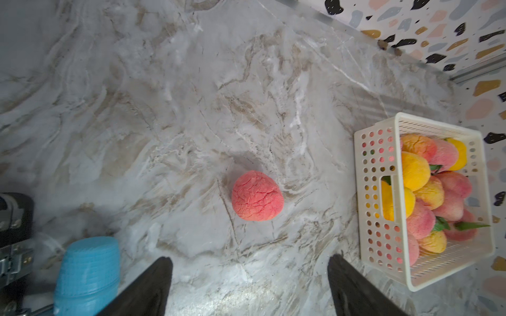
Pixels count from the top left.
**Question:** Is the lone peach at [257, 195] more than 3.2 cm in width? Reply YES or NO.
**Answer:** YES

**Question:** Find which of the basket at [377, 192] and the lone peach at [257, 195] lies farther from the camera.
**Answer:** the basket

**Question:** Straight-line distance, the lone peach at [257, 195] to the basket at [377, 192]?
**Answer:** ~0.225 m

